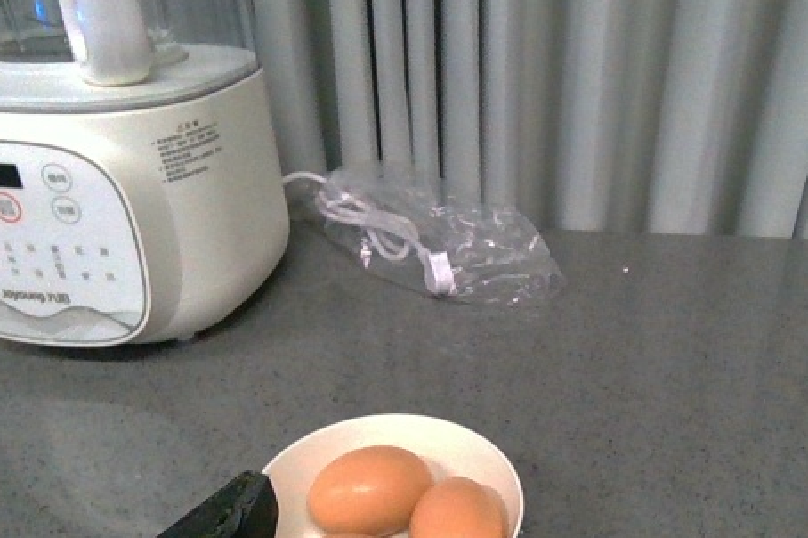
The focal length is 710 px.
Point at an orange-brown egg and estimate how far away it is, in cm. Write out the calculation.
Pixel: (367, 492)
Endpoints: (310, 490), (426, 490)
Size in pixels = 426 - 310 = 116 px
Physical size ≈ 5.3 cm
Depth = focal length * physical size / size in pixels = 710 * 5.3 / 116 = 32.4 cm
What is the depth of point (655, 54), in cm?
63.8
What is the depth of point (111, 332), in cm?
44.5
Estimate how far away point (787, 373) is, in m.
0.482
